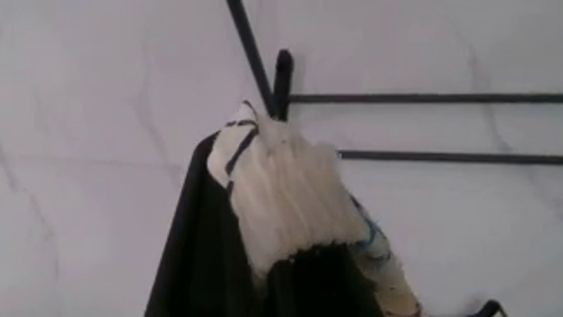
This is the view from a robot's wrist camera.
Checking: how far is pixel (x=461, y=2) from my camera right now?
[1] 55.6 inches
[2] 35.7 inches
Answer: 1
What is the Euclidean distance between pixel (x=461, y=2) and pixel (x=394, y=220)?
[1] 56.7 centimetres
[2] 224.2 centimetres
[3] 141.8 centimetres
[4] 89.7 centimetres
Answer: 1
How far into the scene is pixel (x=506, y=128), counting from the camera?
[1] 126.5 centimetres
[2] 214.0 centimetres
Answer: 1
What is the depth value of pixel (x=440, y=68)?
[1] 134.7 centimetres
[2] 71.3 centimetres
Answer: 1
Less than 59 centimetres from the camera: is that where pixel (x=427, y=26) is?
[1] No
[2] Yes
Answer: 1
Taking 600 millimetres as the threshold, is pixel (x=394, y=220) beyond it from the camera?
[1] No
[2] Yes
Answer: 2
